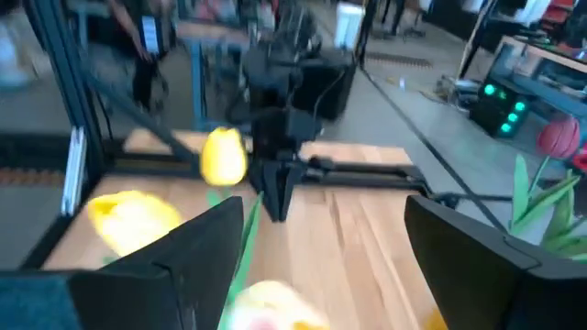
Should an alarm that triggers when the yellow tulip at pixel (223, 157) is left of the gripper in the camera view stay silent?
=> No
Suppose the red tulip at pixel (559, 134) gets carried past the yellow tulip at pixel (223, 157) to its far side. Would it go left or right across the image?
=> Left
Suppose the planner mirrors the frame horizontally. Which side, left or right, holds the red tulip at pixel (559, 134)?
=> Left
